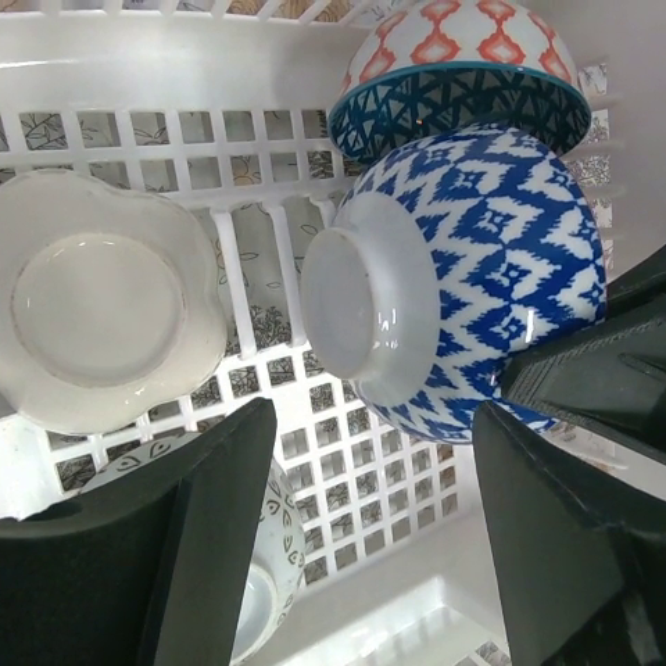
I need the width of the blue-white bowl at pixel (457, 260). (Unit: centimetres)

9.6

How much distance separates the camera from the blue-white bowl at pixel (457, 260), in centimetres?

15.3

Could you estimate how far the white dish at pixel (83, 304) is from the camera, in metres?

0.176

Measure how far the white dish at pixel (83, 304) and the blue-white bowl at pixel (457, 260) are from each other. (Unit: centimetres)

12.1

